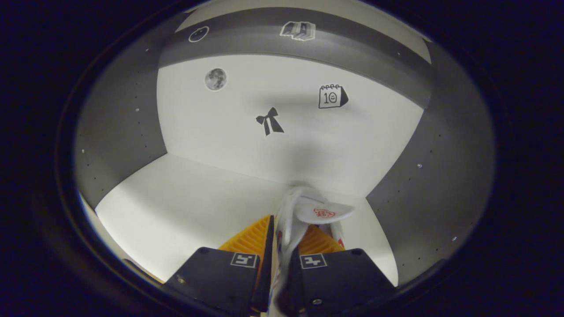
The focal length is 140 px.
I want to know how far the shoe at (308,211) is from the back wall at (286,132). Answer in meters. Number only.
0.136

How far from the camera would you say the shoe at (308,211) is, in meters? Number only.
0.123

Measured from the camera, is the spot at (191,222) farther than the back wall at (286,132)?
no

